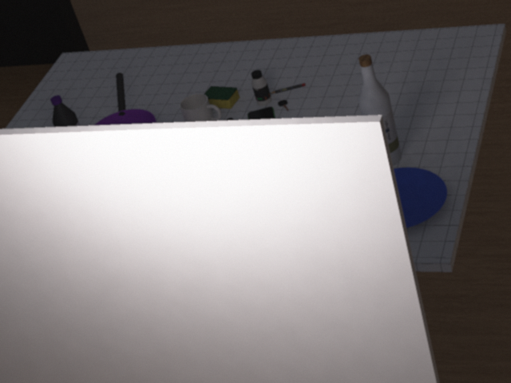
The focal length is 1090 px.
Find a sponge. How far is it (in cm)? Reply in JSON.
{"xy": [223, 96], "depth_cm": 312.4}
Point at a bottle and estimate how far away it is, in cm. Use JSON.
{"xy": [260, 88], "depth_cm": 306.9}
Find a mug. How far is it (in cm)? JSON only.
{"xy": [198, 108], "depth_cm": 302.9}
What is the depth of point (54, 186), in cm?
217.2
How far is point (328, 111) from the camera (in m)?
3.00
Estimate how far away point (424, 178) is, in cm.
264.2
